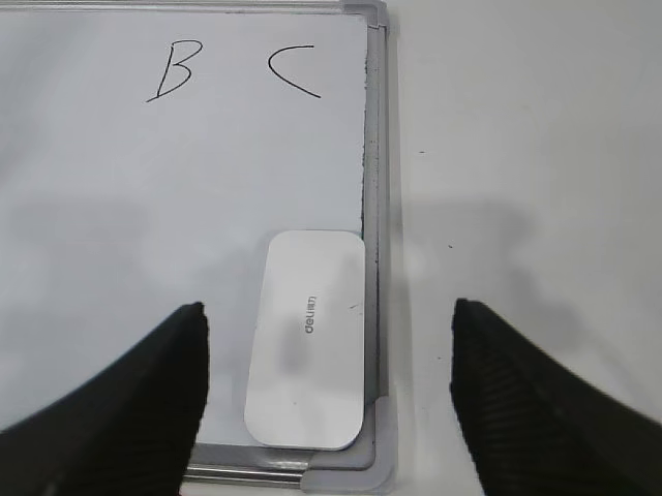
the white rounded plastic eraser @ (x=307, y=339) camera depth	0.28 metres
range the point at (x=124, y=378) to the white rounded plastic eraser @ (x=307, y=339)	0.20 metres
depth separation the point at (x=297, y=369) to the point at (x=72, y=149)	0.14 metres
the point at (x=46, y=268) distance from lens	0.35 metres
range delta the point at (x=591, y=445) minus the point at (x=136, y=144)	-0.35 metres
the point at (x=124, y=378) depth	0.08 metres
